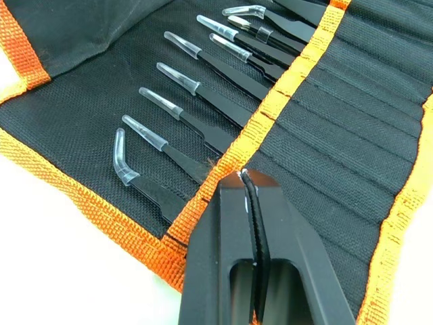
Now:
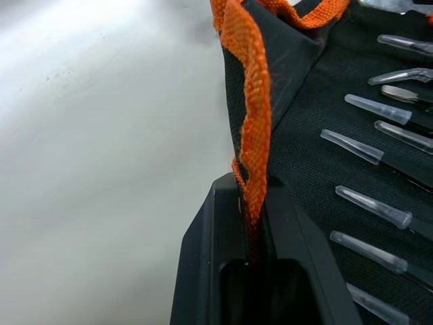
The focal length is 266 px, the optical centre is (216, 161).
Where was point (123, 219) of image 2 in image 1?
out of view
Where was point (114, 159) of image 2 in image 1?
out of view
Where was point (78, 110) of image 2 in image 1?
out of view
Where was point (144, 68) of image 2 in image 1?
out of view
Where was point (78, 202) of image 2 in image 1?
out of view
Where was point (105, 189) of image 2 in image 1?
out of view
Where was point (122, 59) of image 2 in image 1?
out of view
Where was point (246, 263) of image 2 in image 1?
on the gripper
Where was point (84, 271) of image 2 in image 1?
out of view
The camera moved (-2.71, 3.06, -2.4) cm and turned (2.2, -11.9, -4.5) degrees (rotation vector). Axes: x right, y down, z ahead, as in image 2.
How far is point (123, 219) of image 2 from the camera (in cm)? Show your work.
Match in image 1: out of view, so can't triangulate
Depth by eye ≈ 9.0 cm
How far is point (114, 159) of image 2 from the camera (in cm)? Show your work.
Match in image 1: out of view, so can't triangulate
Depth by eye ≈ 10.2 cm
